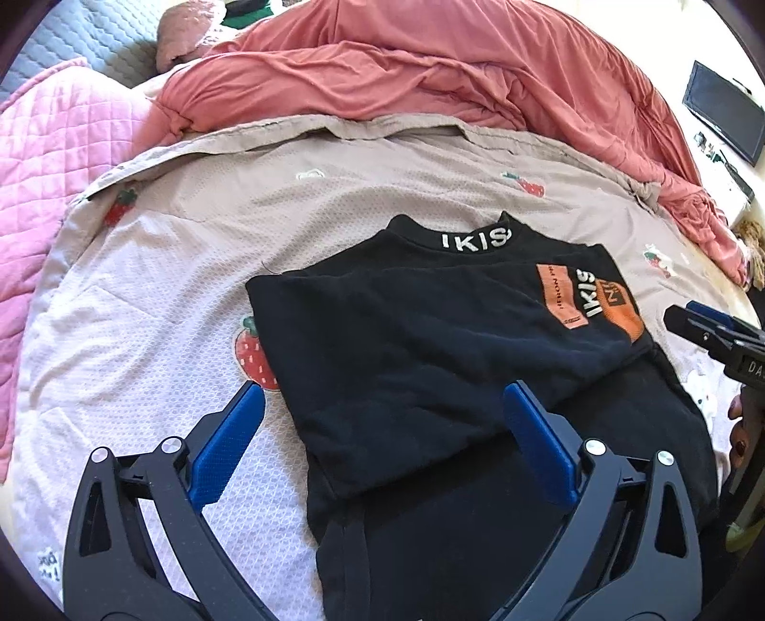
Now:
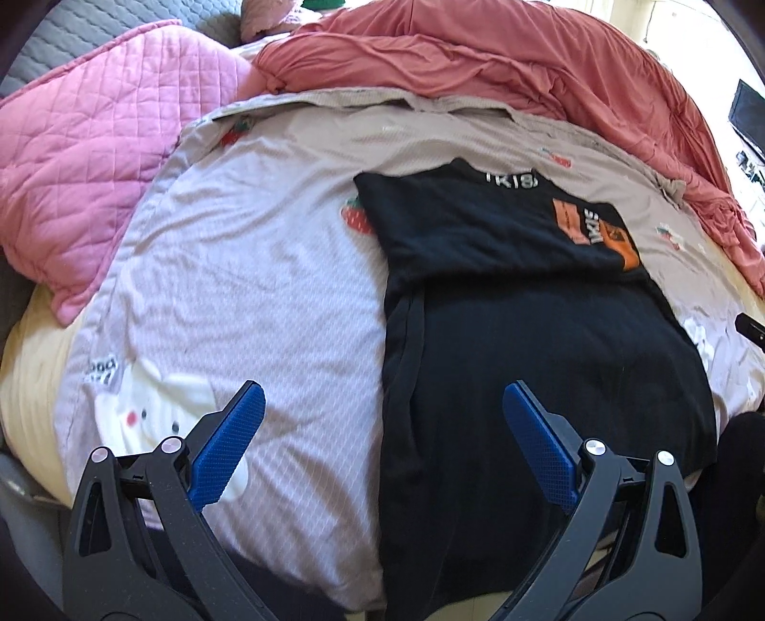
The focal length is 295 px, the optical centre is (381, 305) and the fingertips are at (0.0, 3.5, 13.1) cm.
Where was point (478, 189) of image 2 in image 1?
[432, 275]
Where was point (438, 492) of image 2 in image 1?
out of view
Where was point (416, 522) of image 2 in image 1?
out of view
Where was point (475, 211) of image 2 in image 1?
[431, 327]
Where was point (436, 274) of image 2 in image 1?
[375, 486]
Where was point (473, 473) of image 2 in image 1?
out of view
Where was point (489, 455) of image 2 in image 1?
out of view
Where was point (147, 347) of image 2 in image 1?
out of view
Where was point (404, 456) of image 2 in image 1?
out of view
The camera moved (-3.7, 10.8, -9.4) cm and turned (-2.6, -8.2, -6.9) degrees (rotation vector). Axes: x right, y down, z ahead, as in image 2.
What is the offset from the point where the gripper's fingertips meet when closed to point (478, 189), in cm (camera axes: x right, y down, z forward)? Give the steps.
Same point in image 1: (432, 275)
Lens distortion: too large to triangulate
Depth by eye: about 30.4 cm
Right of the camera: about 11.0 cm
Down from the camera: about -13.2 cm
Offset = (right, down, depth) - fingertips = (11.0, -13.2, 30.4) - (0.0, 3.5, 13.1) = (11.0, -16.7, 17.3) cm
Between the fingers? no
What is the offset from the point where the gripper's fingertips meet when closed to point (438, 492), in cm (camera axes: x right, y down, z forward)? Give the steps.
Same point in image 1: out of view, so can't triangulate
Depth by eye: about 14.2 cm
Right of the camera: about 3.2 cm
Down from the camera: about 10.8 cm
Offset = (right, down, depth) - fingertips = (3.2, 10.8, 14.2) - (0.0, 3.5, 13.1) = (3.2, 7.3, 1.1) cm
Between the fingers? no
